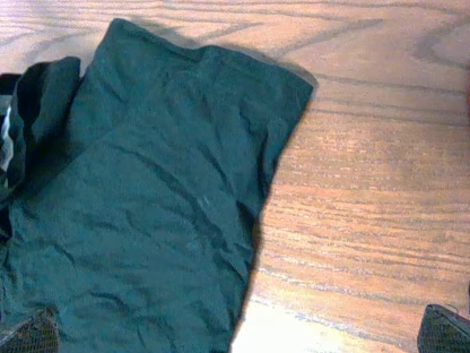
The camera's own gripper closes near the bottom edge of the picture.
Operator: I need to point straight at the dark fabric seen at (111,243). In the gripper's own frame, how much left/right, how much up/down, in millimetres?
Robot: Move the gripper 124 millimetres left and 117 millimetres down.
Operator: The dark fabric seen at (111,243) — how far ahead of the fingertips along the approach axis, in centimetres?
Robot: 24.0 centimetres along the approach axis.
